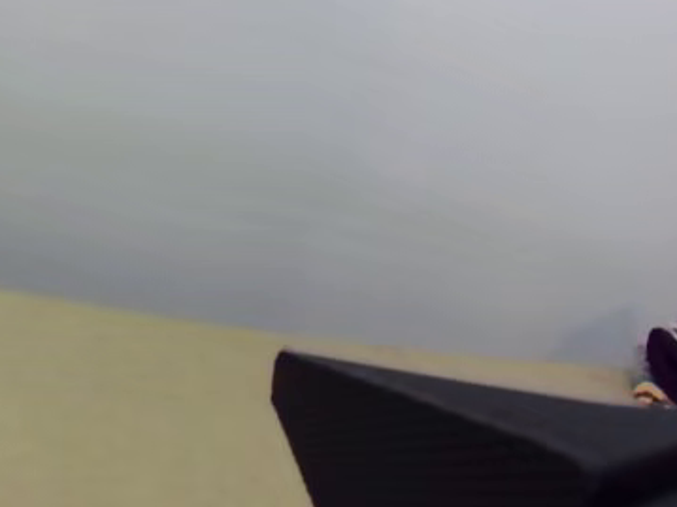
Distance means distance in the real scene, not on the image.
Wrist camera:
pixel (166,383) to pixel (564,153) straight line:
602 millimeters
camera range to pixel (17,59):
526 millimeters
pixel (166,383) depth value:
444 millimeters
